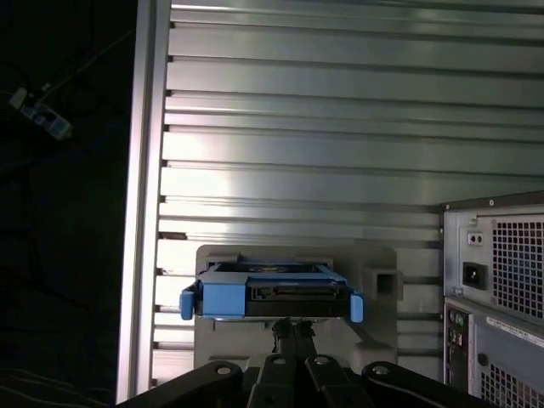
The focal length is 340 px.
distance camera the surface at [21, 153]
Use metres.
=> 1.148 m
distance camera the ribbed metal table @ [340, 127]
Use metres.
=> 0.378 m
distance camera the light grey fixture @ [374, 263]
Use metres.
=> 0.367 m
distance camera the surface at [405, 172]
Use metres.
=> 0.377 m
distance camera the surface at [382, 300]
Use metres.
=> 0.365 m
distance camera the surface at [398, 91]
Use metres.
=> 0.381 m
